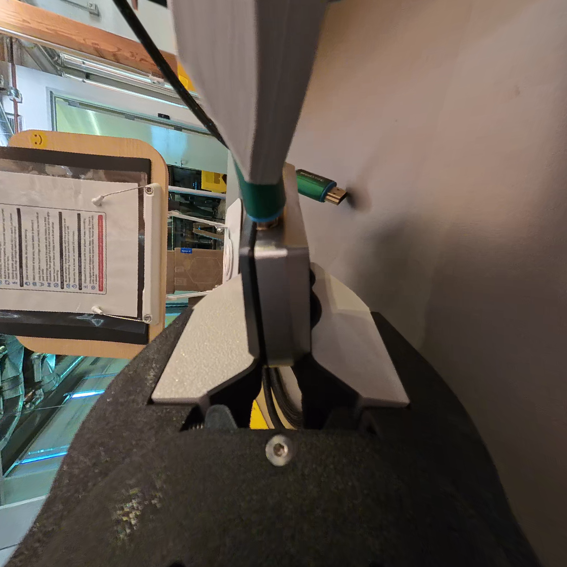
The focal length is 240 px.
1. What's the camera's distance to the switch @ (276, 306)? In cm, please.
6.0
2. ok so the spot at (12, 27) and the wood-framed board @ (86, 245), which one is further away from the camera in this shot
spot at (12, 27)
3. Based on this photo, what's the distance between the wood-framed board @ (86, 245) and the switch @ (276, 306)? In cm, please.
43.2
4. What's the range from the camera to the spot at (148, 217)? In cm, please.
34.3
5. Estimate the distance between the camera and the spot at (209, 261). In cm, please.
305.0
